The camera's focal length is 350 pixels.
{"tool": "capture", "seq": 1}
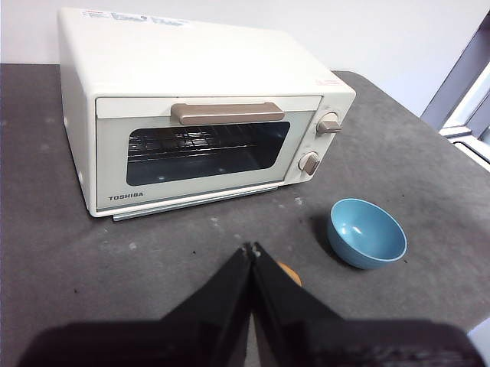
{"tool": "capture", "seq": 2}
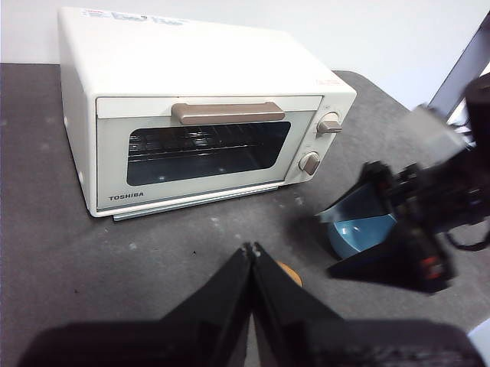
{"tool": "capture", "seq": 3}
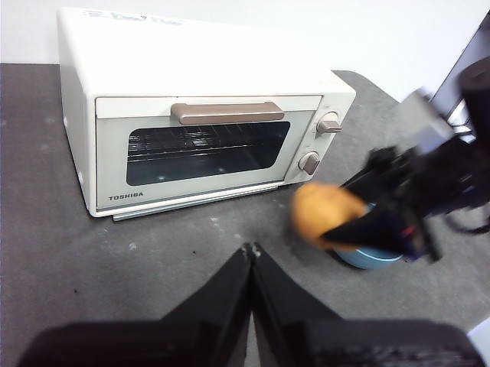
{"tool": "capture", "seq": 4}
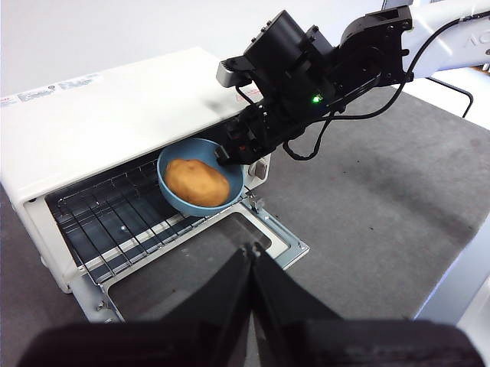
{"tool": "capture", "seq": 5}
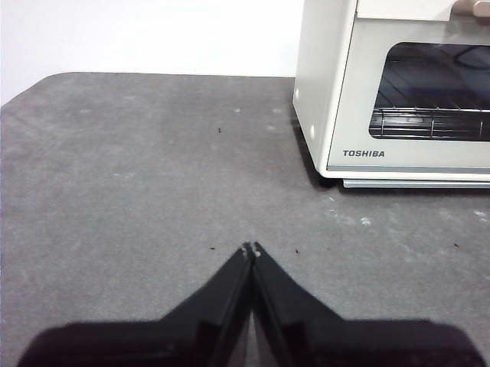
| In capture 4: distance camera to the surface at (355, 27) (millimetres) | 357 |
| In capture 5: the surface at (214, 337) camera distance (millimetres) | 67 |
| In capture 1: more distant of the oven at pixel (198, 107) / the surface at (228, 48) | surface at (228, 48) |
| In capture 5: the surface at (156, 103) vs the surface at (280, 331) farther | surface at (156, 103) |
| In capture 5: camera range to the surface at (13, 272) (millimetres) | 274 |
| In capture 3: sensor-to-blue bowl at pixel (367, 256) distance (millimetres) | 481 |
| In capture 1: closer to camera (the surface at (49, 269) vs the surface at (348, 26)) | surface at (49, 269) |
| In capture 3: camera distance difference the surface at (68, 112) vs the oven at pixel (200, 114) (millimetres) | 107 |
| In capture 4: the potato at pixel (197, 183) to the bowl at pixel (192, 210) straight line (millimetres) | 38 |
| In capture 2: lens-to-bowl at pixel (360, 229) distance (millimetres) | 559 |
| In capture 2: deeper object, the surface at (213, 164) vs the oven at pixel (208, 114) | surface at (213, 164) |
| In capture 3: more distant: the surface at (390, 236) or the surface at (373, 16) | surface at (373, 16) |
